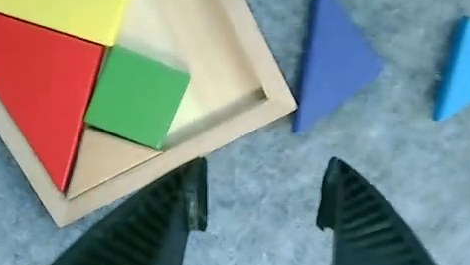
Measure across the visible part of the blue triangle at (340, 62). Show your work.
Actual span ~ 3.4 cm
Edges: (303, 57), (380, 69)
Span in pixels = sqrt((380 - 303)**2 + (69 - 57)**2) = 78 px
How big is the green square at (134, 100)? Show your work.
Actual span ~ 3.6 cm
Edges: (121, 136), (151, 59)
Span in pixels = sqrt((151 - 121)**2 + (136 - 59)**2) = 83 px
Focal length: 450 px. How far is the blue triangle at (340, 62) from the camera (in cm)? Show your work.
Distance = focal length * actual span / span in pixels = 450 * 3.4 / 78 = 19.6 cm
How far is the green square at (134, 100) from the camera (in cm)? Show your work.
Distance = focal length * actual span / span in pixels = 450 * 3.6 / 83 = 19.5 cm
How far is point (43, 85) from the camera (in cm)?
18.9
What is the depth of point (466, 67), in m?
0.198
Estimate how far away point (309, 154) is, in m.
0.210
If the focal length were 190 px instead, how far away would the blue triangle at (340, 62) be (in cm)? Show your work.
Distance = focal length * actual span / span in pixels = 190 * 3.4 / 78 = 8.3 cm
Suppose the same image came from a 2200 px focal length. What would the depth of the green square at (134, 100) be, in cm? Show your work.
Distance = focal length * actual span / span in pixels = 2200 * 3.6 / 83 = 95.4 cm
